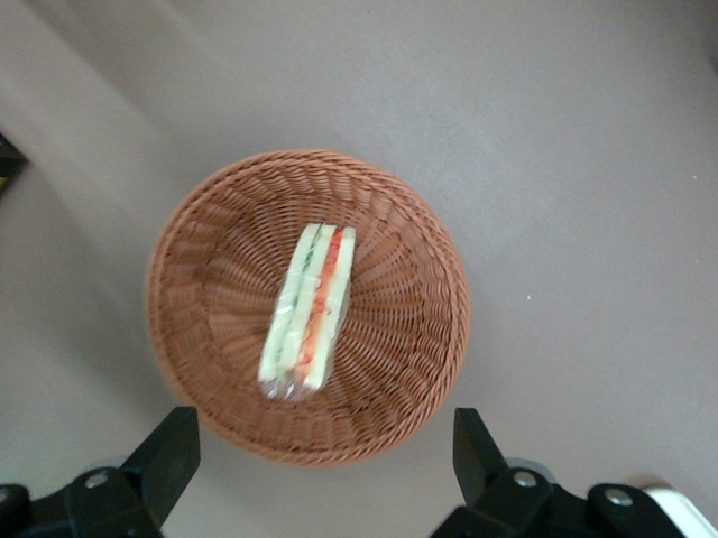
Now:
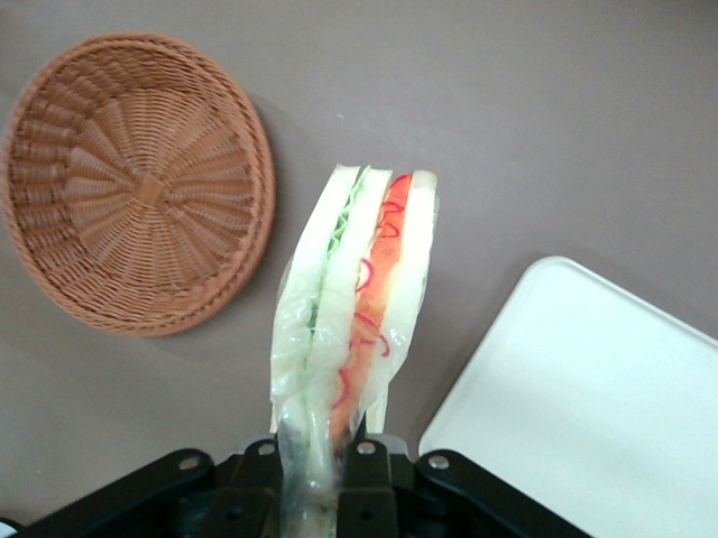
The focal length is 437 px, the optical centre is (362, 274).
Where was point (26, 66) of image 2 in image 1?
[203, 118]
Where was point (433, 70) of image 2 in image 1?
[637, 287]
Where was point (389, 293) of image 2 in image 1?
out of view
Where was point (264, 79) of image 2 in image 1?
[467, 233]
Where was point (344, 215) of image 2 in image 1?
out of view
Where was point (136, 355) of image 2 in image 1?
[230, 445]
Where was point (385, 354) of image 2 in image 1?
out of view
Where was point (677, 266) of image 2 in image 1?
out of view
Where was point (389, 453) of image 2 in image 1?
on the gripper
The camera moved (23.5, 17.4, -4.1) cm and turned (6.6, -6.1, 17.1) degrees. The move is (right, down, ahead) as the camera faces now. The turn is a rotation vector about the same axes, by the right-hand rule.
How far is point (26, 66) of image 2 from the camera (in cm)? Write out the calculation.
Same point in image 1: (203, 118)
Lens distortion: small
With the camera's turn undone = (203, 118) rotated by (-6.6, 6.1, -17.1) degrees = (228, 220)
Shift in x = 228 − 26 = 202 px
Pixels from centre = 228 − 362 = -134 px
Depth = (focal length × move right − pixels from centre × move ahead) / shift = (437 × 23.5 − (-134) × (-4.1)) / 202 = (10269.5 − 549.4) / 202 = 9720.1 / 202 = 48.1 cm
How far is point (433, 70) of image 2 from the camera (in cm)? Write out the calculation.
Same point in image 1: (637, 287)
Lens distortion: small
With the camera's turn undone = (637, 287) rotated by (-6.6, 6.1, -17.1) degrees = (704, 245)
Shift in x = 704 − 433 = 271 px
Pixels from centre = 704 − 362 = 342 px
Depth = (focal length × move right − pixels from centre × move ahead) / shift = (437 × 23.5 − 342 × (-4.1)) / 271 = (10269.5 − (-1402.2)) / 271 = 11671.7 / 271 = 43.1 cm
